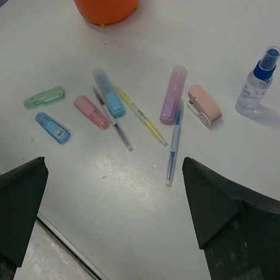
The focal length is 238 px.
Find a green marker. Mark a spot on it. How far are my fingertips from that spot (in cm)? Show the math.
Where the fingertips would meet: pixel (113, 163), depth ≈ 14.9 cm
Green marker: pixel (44, 97), depth ≈ 47.3 cm
Forward = object depth - fingertip depth = 47.3 - 14.9 = 32.4 cm
Right of the fingertips ≈ -15.2 cm
Down from the fingertips ≈ -9.0 cm
Straight-line distance = √(forward² + right² + down²) = √(32.4² + (-15.2)² + (-9.0)²) = 36.9 cm
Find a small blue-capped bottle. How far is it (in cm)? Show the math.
Location: (259, 80)
Opposite edges: (248, 75), (269, 85)
Apparent size = √((269 - 248)² + (85 - 75)²) = 23 px
True size ≈ 3.0 cm
Depth = focal length · true size / apparent size = 238 · 3.0 / 23 = 31.0 cm
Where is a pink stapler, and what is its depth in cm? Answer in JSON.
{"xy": [205, 103], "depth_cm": 37.3}
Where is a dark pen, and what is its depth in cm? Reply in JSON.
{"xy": [113, 120], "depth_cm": 42.7}
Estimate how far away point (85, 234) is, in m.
0.358
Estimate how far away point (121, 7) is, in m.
0.488
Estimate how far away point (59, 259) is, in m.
0.346
